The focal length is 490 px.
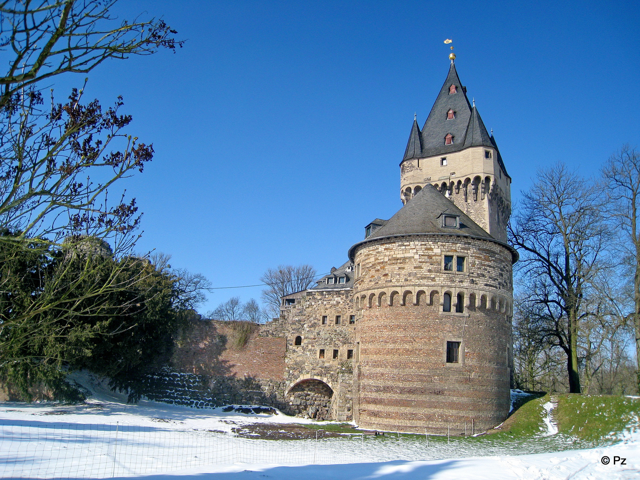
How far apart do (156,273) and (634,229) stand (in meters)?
23.1

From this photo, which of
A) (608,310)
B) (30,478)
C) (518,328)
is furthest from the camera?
(518,328)

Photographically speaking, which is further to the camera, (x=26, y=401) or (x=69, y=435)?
(x=26, y=401)

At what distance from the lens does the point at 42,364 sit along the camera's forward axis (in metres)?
19.1

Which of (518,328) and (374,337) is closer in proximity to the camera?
(374,337)

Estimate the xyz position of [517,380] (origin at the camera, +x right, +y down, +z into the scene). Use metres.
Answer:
(13.13, 9.34, 32.47)

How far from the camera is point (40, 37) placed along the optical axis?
564cm

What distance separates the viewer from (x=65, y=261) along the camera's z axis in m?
9.47

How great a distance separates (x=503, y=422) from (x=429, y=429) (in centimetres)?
362

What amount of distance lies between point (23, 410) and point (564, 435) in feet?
65.5

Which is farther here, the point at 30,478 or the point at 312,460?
the point at 312,460

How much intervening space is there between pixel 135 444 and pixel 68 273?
6093 mm

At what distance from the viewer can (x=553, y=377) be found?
124 ft

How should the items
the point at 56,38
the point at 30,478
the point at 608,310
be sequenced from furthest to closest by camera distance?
the point at 608,310
the point at 30,478
the point at 56,38

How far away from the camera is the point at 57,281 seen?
313 inches

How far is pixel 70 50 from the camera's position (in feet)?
19.6

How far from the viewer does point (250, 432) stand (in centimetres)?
1767

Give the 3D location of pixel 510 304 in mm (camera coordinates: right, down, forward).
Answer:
(8469, 2876, 21672)

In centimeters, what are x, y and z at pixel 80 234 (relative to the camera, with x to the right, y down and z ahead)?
(-364, -8, 739)

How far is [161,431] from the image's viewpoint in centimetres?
1569

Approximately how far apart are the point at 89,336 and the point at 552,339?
24.3 metres

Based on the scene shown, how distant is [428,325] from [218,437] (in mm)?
9093

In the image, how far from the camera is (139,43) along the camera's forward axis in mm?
6406
